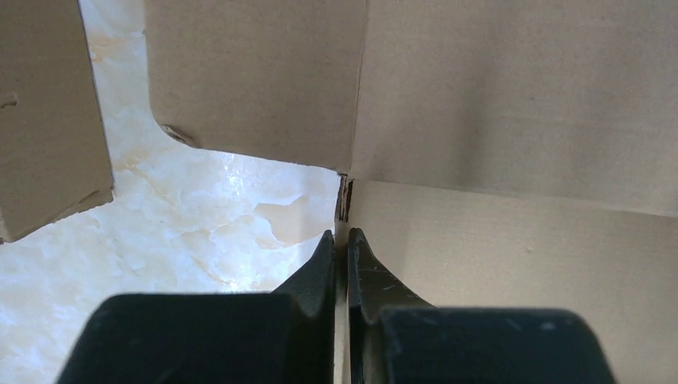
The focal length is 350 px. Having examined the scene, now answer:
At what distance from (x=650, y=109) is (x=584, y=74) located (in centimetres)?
2.2

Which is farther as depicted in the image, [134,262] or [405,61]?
[134,262]

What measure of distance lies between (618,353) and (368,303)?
0.724ft

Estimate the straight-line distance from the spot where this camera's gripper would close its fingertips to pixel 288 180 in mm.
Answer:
51

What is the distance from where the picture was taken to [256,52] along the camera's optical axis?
3.74 inches

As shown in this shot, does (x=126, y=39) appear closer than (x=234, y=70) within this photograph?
No

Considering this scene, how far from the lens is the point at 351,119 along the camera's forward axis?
10.6 centimetres

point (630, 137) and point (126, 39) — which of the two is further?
point (126, 39)

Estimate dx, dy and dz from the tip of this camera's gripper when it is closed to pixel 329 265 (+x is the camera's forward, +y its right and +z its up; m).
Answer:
(-0.048, -0.004, -0.002)

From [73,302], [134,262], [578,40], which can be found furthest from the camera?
[73,302]

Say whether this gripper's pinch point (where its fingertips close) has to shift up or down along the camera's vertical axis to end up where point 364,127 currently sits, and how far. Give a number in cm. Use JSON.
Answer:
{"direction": "up", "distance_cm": 3.9}

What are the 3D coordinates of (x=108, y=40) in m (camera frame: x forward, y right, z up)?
(0.161, -0.111, 0.071)

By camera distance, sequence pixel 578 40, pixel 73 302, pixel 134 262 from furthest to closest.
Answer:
pixel 73 302 > pixel 134 262 > pixel 578 40

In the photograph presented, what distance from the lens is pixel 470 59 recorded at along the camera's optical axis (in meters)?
0.10

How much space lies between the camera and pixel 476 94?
102 mm

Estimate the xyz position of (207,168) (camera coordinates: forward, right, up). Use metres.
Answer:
(0.184, -0.073, 0.013)

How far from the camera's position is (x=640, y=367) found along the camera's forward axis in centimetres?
20.8

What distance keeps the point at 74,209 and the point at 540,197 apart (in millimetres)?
203

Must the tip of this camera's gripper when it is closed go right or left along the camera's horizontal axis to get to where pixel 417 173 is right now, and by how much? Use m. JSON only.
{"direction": "right", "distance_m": 0.024}

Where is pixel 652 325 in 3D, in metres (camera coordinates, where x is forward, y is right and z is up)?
(0.196, 0.176, -0.076)

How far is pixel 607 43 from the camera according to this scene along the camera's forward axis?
0.10 meters

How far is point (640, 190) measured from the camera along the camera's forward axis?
0.11m

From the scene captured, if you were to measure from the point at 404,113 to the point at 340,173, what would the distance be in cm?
2.8

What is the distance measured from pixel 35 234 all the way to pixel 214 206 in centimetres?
12.4

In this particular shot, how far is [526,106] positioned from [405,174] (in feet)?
0.13

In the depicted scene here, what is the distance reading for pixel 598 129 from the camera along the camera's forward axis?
10.2 cm

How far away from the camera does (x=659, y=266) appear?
180 millimetres
